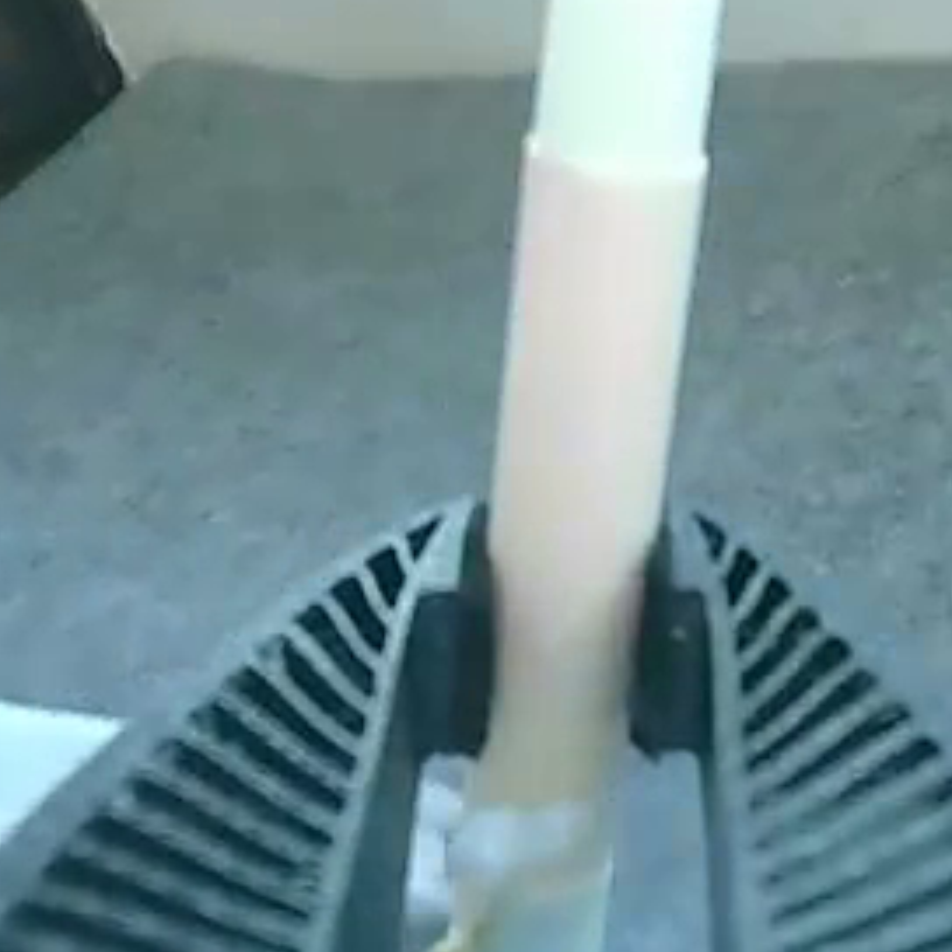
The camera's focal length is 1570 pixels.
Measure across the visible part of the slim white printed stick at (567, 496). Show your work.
Actual size ~ 1.3 cm
Opposite edges: (494, 487), (660, 508)
Size in the image = sqrt((660 - 494)**2 + (508 - 487)**2) = 167 px
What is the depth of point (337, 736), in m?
0.100
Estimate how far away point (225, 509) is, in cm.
42.4
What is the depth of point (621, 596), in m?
0.123
